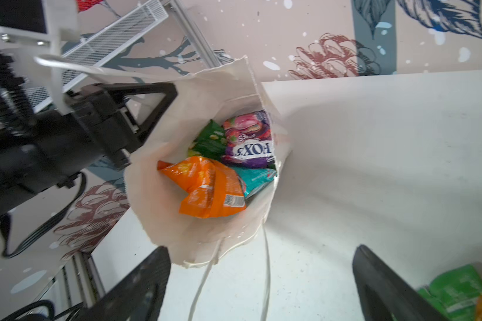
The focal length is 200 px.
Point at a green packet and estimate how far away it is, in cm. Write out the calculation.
Pixel: (208, 144)
Edges: (197, 136), (222, 155)
Span in the image = sqrt((222 - 197)**2 + (155 - 136)**2) = 31 px
Actual span ~ 5.9 cm
Distance from the camera = focal length * actual span / span in the image = 200 * 5.9 / 31 = 38.1 cm
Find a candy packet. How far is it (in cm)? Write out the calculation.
Pixel: (250, 150)
Edges: (247, 113), (247, 167)
Span in the image = 167 - 113 = 54 px
Actual span ~ 10.4 cm
Distance from the camera = focal length * actual span / span in the image = 200 * 10.4 / 54 = 38.5 cm
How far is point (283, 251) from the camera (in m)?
0.334
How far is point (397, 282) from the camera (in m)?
0.070
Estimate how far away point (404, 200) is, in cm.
30.2
